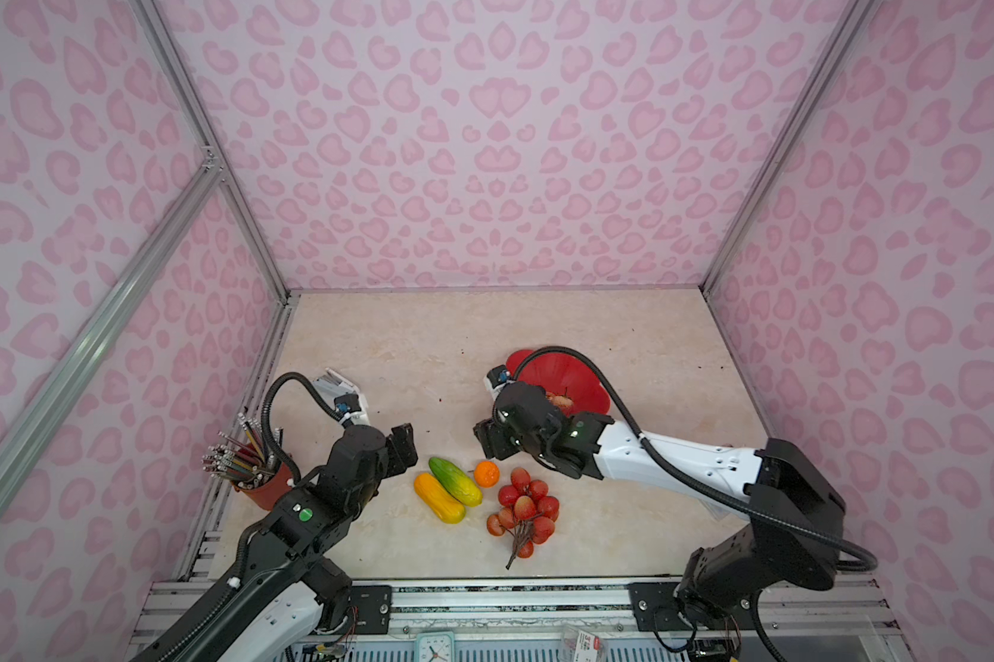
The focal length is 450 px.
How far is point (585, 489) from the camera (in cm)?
88.2
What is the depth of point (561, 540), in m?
0.821
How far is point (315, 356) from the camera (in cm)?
110.0
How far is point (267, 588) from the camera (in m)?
0.488
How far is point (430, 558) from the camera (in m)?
0.806
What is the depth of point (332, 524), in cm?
54.7
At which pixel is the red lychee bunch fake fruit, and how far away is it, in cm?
(527, 512), 76.6 cm
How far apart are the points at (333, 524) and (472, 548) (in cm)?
35.7
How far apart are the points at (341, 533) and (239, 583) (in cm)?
11.9
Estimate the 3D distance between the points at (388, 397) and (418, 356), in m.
0.128
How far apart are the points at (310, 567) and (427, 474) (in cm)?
34.6
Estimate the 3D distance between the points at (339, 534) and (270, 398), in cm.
19.0
